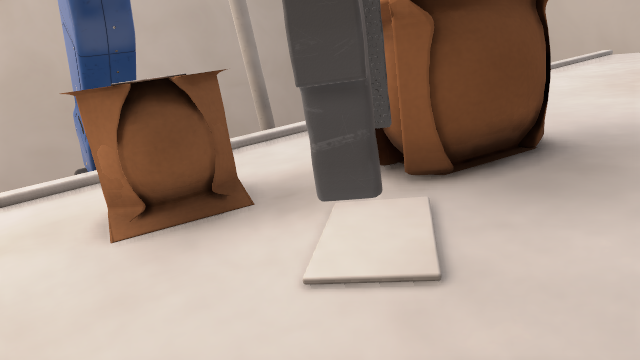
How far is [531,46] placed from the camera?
41.2 centimetres

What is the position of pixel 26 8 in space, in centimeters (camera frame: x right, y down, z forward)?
(-126.5, -73.9, 186.7)

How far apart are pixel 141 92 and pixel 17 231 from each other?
8.13 inches

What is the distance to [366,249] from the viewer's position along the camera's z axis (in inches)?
11.02

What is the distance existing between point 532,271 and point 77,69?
68.9 centimetres

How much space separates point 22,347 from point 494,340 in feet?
0.80

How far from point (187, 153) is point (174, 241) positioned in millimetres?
79

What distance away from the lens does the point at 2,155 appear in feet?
6.23

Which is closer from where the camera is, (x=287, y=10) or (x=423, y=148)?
(x=287, y=10)

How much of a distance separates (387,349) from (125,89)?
0.994 feet

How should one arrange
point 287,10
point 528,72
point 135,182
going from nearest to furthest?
point 287,10 < point 135,182 < point 528,72

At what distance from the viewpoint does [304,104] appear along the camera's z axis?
0.15m

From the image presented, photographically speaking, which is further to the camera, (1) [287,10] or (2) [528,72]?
(2) [528,72]

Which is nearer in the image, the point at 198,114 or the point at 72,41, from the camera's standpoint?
the point at 198,114

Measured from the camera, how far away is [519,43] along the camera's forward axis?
40.1 cm

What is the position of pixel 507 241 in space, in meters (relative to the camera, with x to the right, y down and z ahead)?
(0.119, 0.039, 0.274)

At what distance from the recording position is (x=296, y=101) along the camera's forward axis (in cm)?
268.4

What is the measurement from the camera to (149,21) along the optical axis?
2147 mm

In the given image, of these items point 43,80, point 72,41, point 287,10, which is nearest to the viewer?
point 287,10

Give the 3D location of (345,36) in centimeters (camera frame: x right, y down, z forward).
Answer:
(0.8, -4.6, 14.0)

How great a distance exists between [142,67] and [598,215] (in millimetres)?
2234

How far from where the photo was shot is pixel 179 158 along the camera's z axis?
0.38 m

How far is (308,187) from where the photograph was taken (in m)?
0.45
